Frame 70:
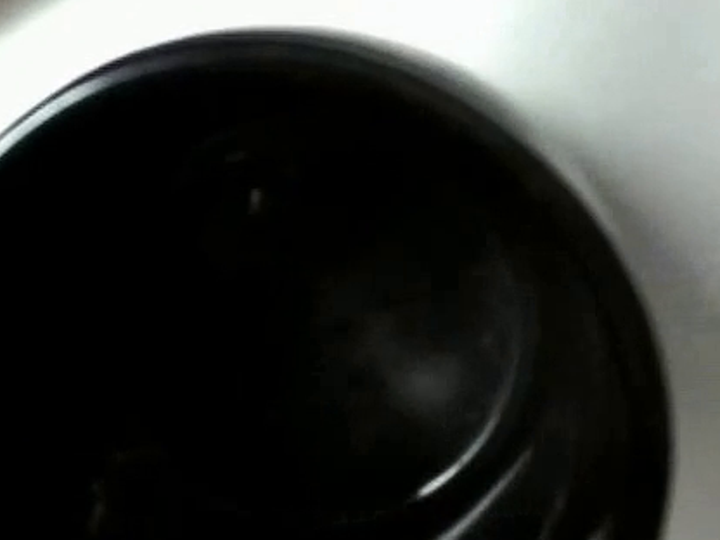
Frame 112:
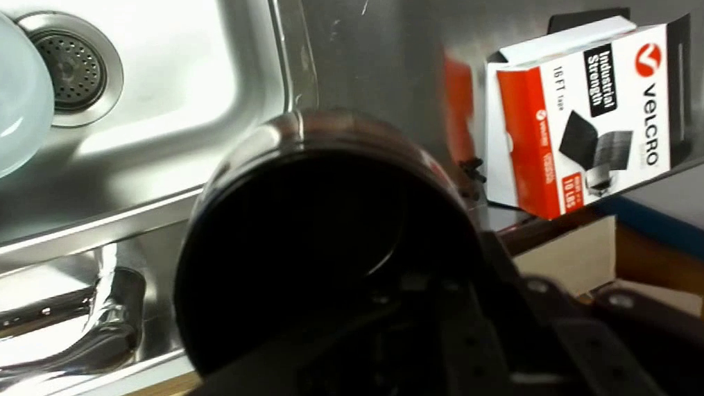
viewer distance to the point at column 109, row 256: 48.6 cm
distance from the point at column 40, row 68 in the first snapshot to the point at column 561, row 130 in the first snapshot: 9.6 cm
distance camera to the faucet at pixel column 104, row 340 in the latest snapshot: 40.3 cm
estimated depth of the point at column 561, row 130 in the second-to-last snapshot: 23.6 cm
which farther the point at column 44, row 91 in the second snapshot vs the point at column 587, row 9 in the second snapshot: The point at column 587, row 9 in the second snapshot
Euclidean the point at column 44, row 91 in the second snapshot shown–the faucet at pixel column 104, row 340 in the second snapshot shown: 26.2 cm
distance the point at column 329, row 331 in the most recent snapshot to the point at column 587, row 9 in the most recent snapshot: 62.2 cm
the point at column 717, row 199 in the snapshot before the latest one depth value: 23.7 cm
